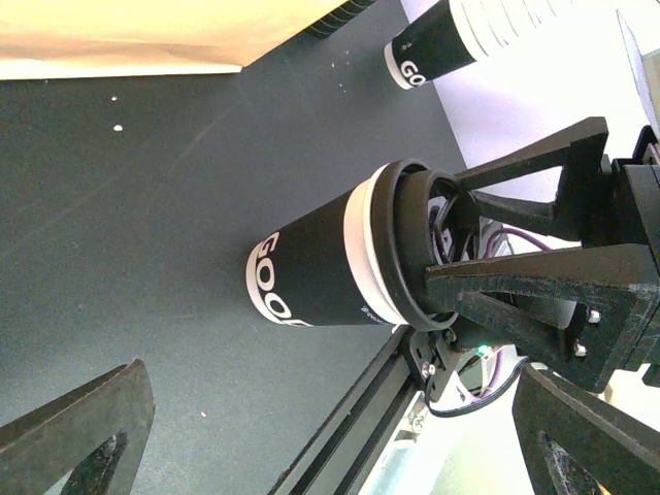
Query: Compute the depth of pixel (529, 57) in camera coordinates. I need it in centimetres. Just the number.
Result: 53.4
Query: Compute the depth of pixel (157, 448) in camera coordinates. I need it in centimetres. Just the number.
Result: 19.5
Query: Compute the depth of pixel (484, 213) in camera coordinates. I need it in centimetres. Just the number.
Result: 22.5
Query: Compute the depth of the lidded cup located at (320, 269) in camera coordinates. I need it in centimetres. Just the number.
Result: 20.7
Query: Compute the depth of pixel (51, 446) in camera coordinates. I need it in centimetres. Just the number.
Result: 6.3
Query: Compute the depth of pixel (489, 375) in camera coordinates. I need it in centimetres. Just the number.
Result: 49.4
